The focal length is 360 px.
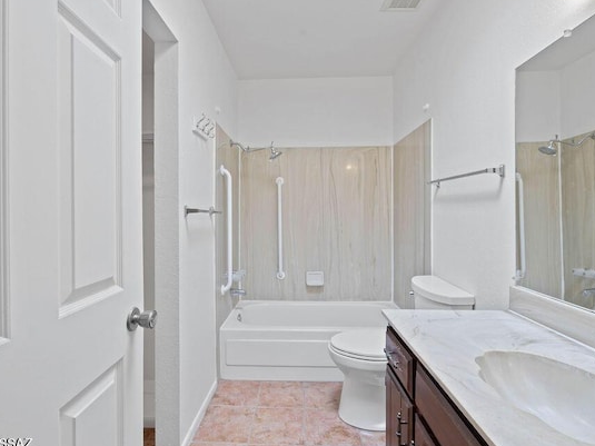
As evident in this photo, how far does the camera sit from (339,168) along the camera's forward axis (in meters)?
3.48

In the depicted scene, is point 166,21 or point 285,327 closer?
point 166,21

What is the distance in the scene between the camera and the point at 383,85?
346 centimetres

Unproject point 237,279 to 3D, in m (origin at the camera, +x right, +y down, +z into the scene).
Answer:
(-0.53, 0.49, 3.08)

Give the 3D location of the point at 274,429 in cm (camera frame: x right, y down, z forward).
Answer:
(-14, 119, 203)

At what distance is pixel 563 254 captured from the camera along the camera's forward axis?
1281 mm

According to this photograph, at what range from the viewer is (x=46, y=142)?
1.91 ft

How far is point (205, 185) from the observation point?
2.19 m

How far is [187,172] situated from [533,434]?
5.56 feet

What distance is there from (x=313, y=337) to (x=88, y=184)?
2202mm

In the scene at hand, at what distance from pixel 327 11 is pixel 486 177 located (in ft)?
4.85

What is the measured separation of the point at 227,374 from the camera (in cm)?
266

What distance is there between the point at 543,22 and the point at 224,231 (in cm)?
221

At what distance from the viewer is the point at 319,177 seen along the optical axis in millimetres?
3479

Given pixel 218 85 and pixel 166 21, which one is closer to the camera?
pixel 166 21

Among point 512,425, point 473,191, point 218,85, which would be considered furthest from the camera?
point 218,85

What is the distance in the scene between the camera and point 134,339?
896 mm

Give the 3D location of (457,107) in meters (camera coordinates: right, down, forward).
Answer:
(0.90, -0.65, 2.03)

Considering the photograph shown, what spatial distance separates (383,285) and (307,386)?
132 centimetres

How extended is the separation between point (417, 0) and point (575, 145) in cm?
149

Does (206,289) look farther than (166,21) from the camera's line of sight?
Yes

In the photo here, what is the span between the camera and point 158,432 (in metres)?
1.75

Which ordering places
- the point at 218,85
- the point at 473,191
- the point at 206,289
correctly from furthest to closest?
the point at 218,85 → the point at 206,289 → the point at 473,191
